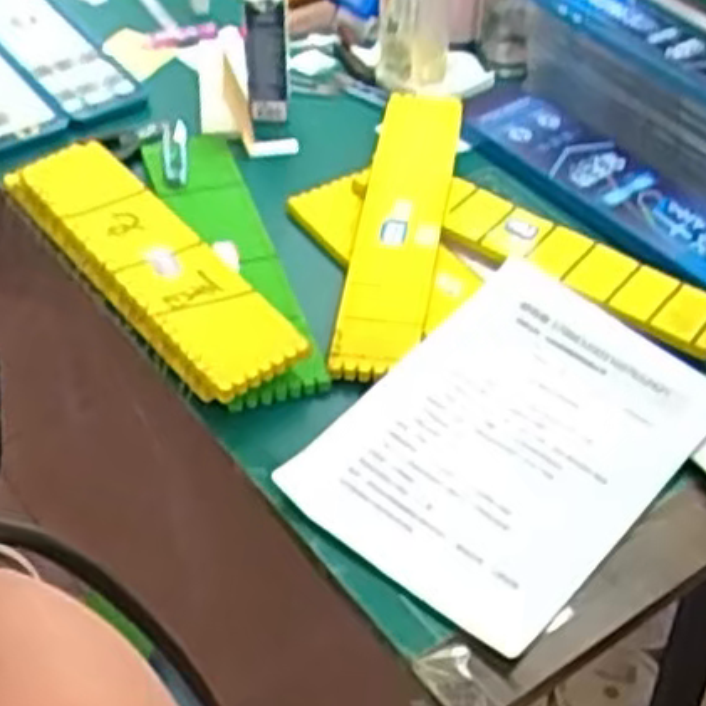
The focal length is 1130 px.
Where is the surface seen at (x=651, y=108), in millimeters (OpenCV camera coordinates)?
(284, -233, 1084)

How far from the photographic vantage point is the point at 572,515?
2.635ft

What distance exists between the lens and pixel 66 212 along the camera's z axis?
990 millimetres

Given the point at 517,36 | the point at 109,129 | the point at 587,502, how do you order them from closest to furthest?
1. the point at 587,502
2. the point at 109,129
3. the point at 517,36

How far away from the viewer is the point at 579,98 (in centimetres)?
113.6

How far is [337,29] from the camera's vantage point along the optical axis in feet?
4.191

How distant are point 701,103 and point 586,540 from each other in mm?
468

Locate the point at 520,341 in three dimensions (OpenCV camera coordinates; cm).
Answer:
(13.4, -0.9, 90.5)

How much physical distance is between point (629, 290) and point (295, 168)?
1.116 ft

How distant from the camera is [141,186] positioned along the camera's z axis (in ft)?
3.361

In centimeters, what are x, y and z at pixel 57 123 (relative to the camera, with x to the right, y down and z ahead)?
(-29.1, -22.7, 111.3)

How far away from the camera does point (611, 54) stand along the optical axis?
1101 millimetres

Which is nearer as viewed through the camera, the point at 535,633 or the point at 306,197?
the point at 535,633

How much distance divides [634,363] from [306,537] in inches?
12.07

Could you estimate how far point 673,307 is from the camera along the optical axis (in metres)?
0.933

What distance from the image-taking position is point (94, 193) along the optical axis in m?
1.021

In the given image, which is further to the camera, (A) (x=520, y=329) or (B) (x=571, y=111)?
(B) (x=571, y=111)

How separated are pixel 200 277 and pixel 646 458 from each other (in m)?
0.375

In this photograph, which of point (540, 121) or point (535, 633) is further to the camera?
point (540, 121)

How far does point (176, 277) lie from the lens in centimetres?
91.3

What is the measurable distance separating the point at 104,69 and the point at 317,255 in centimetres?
36.1

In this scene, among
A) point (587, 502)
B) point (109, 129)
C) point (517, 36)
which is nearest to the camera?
point (587, 502)

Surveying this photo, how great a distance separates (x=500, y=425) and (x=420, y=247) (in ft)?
0.652
